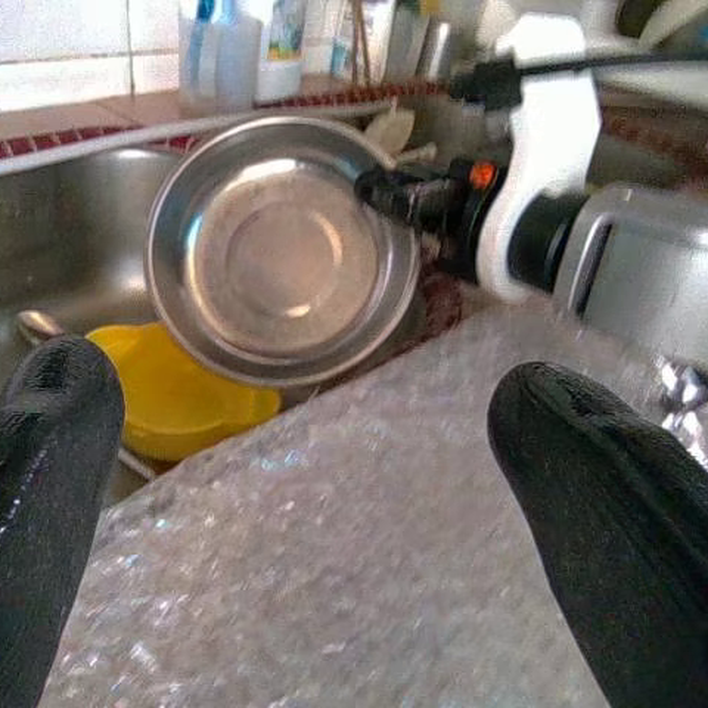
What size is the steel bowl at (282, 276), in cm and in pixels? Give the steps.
True span ≈ 16.0 cm
Opposite edges: (282, 117), (282, 387)
Span in pixels = 387 - 117 = 270 px
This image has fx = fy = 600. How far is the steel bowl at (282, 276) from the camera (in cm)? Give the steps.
Distance = focal length × true span / span in pixels = 600 × 16.0 / 270 = 35.6 cm
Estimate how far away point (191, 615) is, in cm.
15.1
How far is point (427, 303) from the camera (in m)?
0.340
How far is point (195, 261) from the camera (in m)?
0.372
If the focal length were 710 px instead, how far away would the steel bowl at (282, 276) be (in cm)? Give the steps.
Distance = focal length × true span / span in pixels = 710 × 16.0 / 270 = 42.1 cm
